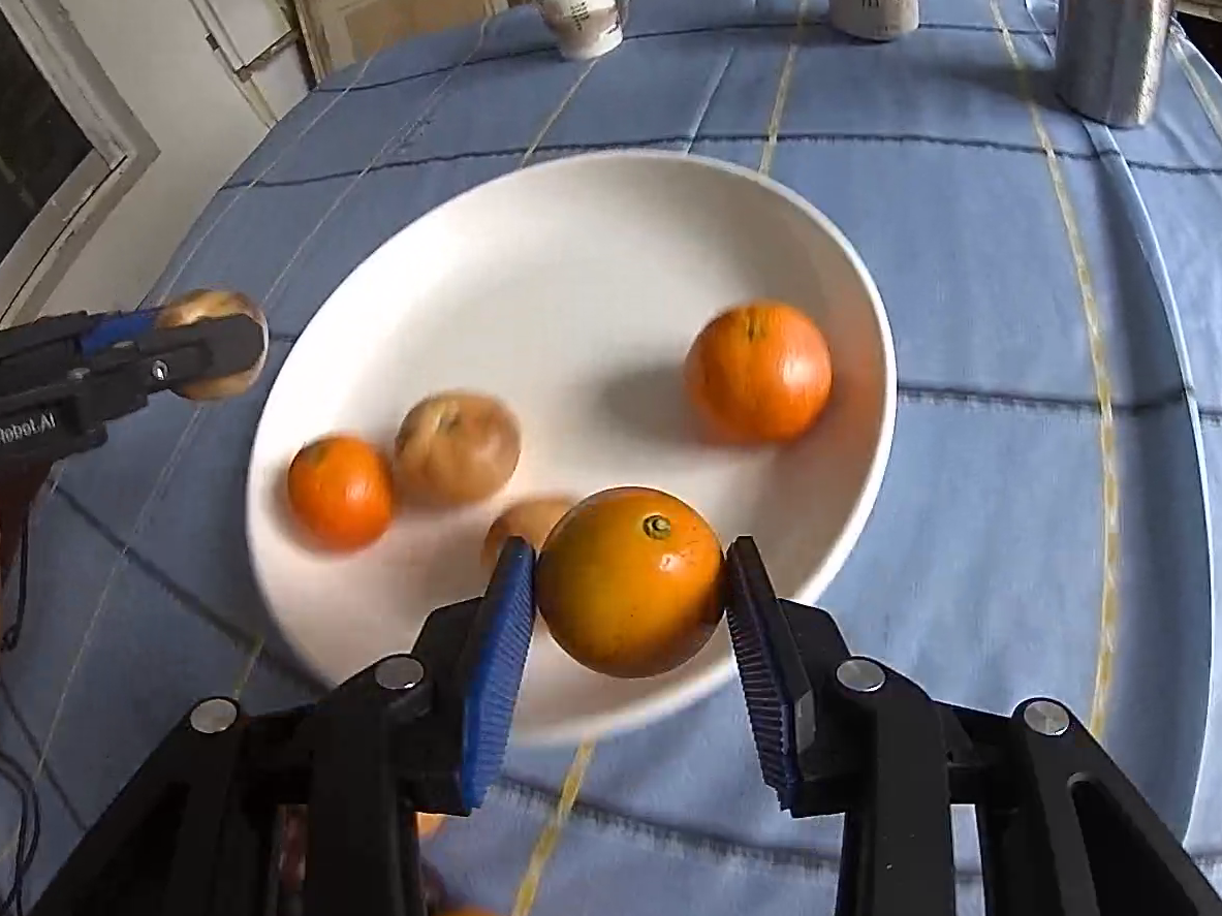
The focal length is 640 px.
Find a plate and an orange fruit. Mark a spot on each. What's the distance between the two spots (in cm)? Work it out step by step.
Plate: pixel (563, 289), depth ≈ 28.6 cm
Orange fruit: pixel (631, 564), depth ≈ 10.7 cm
Gap in the image plane ≈ 8.3 cm
Depth gap = 28.6 − 10.7 = 17.9 cm
Straight-line distance = √(gap in the image plane² + depth gap²) = √(8.3² + 17.9²) = 19.7 cm
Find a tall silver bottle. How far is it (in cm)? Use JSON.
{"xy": [1096, 79], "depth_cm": 26.0}
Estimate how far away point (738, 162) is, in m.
0.32
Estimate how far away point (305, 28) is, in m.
1.25
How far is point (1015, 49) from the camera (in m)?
0.34
